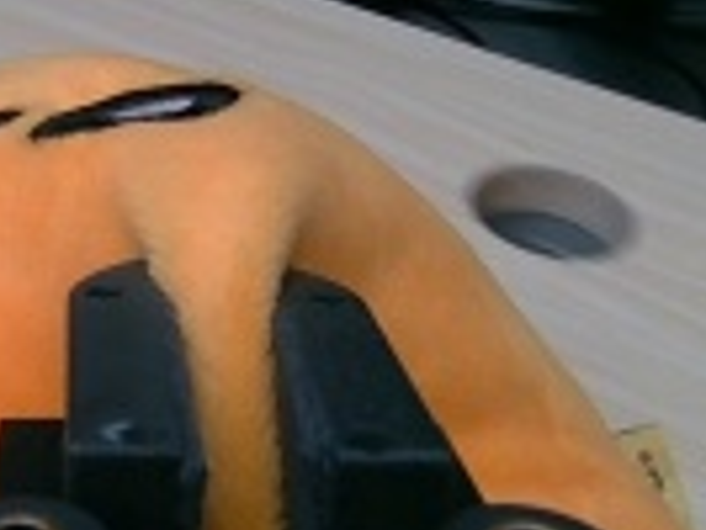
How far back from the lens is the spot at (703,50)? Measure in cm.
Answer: Around 195.7 cm
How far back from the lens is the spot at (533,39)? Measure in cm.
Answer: Around 185.0 cm
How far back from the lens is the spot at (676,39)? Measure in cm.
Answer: Around 197.5 cm
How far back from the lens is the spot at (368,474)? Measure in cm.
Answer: Around 7.6 cm
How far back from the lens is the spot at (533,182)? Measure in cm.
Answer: Around 38.7 cm
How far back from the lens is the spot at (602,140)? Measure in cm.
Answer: Around 41.5 cm
